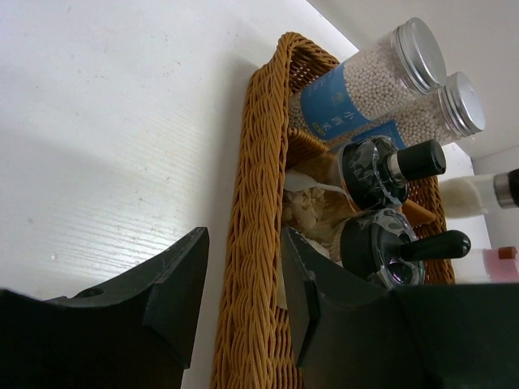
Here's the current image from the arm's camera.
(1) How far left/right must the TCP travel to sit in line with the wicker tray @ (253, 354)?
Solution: Right: 0.5 centimetres.
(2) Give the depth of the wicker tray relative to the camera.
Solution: 19.2 centimetres.
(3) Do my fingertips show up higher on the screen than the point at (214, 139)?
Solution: No.
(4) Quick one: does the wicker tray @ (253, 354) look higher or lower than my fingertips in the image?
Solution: Lower.
